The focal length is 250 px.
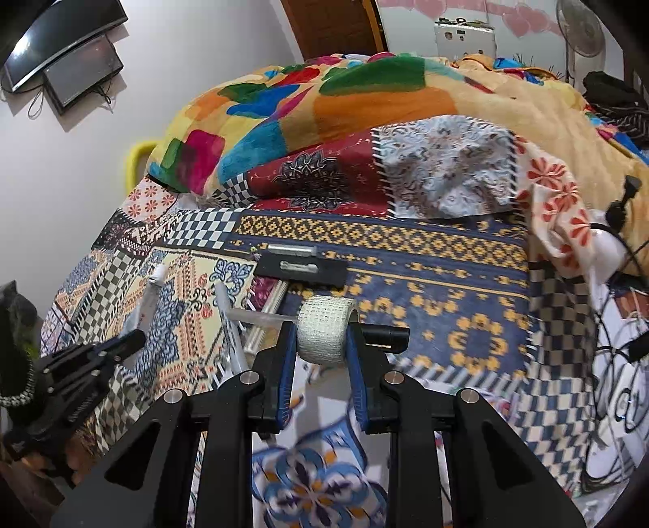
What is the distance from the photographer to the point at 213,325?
0.208 meters

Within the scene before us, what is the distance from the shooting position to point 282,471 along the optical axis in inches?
4.88

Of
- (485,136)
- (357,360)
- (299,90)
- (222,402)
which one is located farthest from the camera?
(299,90)

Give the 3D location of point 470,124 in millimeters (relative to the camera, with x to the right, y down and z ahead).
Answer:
(165, -155, 198)

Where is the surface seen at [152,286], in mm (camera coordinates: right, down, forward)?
(-150, 16, 193)

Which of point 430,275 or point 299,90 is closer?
point 430,275

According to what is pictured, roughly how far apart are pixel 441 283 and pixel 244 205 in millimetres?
342

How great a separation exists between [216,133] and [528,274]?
598mm

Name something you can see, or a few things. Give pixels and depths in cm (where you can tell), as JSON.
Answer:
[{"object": "heaped bright blanket", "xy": [324, 109], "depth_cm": 28.0}, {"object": "wall-mounted screen", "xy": [61, 45]}]

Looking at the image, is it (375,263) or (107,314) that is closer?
(375,263)

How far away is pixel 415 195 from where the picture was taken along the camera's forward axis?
25.6 cm

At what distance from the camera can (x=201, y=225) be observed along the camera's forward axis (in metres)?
0.307

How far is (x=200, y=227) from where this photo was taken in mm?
305

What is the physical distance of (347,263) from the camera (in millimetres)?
198

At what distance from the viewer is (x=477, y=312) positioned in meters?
0.146

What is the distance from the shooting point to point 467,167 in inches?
8.39

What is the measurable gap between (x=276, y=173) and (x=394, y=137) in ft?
0.563

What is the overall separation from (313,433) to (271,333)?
7.5 cm
